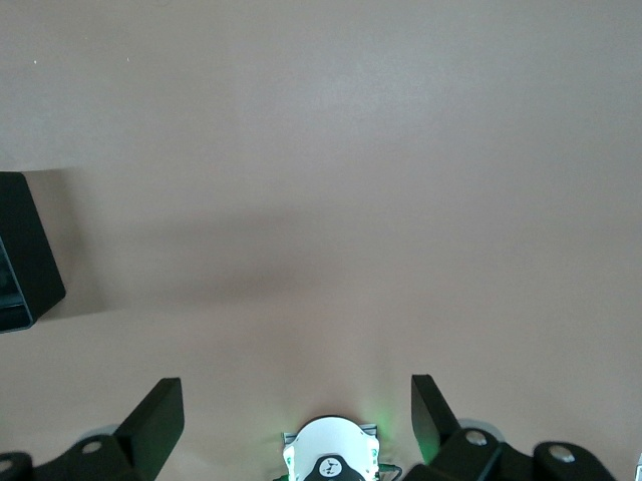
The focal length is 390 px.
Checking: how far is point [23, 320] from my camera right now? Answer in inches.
23.2 inches.
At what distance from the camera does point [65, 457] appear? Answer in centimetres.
I'd estimate 10.0 centimetres.
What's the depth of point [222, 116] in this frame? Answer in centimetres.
60.8 centimetres or so.
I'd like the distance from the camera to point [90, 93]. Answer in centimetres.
Looks like 59.5 centimetres.
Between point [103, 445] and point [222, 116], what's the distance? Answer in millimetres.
It comes to 572 millimetres.
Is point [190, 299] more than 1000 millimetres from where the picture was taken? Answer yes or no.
No.
